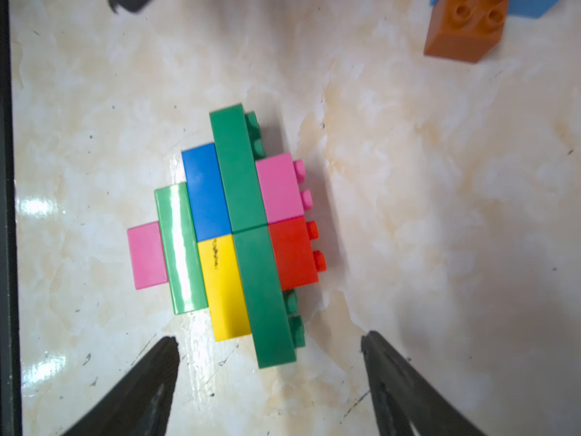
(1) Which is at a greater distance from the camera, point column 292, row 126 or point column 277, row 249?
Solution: Point column 292, row 126.
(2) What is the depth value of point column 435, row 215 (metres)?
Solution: 0.154 m.
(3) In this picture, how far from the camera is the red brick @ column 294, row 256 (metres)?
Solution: 0.126 m.
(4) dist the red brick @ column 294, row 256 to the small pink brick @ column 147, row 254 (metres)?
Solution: 0.080 m.
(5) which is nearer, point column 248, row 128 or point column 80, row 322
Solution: Point column 248, row 128.
